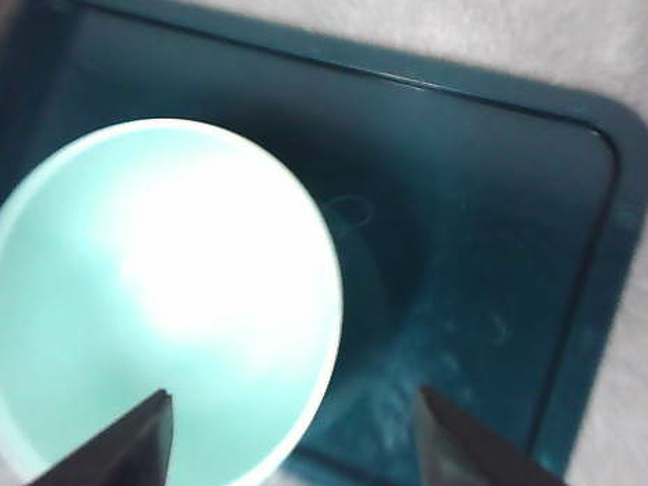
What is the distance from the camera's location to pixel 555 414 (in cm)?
21.5

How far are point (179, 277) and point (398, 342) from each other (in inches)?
3.53

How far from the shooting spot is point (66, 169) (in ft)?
0.698

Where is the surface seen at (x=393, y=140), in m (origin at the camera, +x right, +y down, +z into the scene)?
(0.026, -0.039, 0.241)

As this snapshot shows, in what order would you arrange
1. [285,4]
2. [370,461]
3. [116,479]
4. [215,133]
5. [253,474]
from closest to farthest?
[116,479]
[253,474]
[215,133]
[370,461]
[285,4]

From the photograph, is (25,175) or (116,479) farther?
(25,175)

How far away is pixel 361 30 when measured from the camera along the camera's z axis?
251mm

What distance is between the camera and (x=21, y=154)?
0.890 ft

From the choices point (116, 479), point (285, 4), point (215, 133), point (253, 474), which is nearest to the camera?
point (116, 479)

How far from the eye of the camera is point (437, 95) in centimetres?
24.0

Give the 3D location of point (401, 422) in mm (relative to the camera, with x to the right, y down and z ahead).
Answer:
(28, 64, 226)

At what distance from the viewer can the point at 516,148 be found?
232mm

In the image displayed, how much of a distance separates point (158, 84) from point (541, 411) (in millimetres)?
194

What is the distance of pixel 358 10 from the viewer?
253 mm

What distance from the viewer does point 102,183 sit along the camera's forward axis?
8.84 inches

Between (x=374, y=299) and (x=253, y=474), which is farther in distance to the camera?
(x=374, y=299)

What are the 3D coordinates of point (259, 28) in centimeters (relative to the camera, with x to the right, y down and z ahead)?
(-2.6, -8.6, 25.5)

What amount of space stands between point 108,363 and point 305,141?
0.115 metres

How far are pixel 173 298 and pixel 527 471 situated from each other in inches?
7.17

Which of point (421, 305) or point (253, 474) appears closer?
point (253, 474)

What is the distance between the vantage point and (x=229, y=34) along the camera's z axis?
258 millimetres

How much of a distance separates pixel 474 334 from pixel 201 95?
14.3 cm

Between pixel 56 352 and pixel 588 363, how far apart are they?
18.5 centimetres
